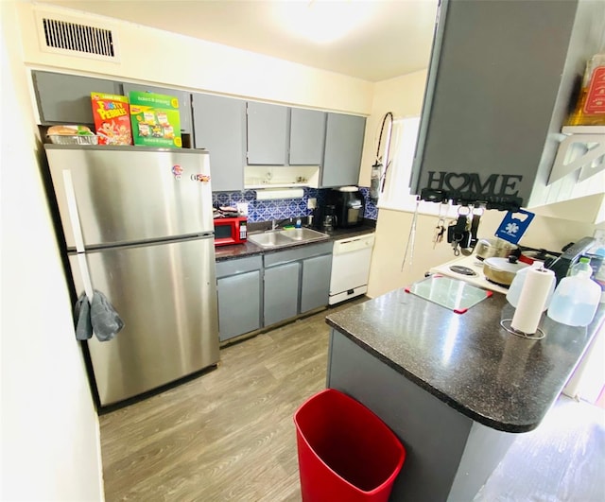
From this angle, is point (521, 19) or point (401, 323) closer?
point (521, 19)

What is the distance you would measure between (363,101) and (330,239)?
1.48 metres

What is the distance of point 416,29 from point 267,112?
1218mm

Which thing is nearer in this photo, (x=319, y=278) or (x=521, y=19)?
(x=521, y=19)

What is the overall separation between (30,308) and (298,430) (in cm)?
91

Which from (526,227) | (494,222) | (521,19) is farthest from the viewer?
(494,222)

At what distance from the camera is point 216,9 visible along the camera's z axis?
1637mm

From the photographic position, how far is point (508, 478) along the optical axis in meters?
1.52

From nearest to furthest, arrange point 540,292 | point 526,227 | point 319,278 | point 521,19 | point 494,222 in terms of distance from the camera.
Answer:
point 521,19
point 540,292
point 526,227
point 494,222
point 319,278

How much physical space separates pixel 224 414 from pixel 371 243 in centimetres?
220

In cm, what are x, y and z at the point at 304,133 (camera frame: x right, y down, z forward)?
(2, -111, 269)

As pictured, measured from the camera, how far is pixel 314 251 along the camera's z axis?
9.04 ft

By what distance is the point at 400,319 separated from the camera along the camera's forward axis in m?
1.23

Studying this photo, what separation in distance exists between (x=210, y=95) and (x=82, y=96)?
2.60ft

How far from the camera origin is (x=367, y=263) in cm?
328

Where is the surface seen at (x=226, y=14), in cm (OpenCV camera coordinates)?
(-45, -139, 168)

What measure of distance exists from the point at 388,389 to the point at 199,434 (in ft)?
4.20

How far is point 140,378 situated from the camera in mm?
1870

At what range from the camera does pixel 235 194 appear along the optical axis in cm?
272

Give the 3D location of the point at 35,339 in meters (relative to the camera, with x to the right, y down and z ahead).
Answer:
(-0.65, 0.22, 0.70)

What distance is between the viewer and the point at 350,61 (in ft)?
7.82

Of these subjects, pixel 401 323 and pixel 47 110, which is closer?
pixel 401 323

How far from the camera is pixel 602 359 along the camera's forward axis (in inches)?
76.0
